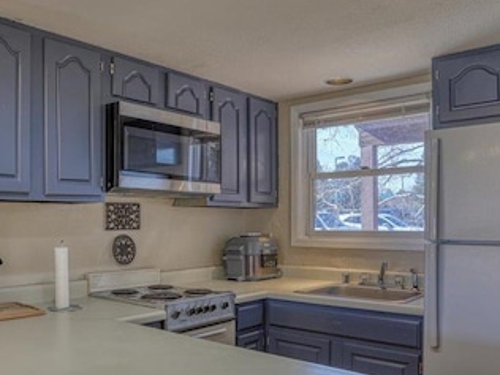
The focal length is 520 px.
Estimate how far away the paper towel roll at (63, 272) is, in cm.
236.9
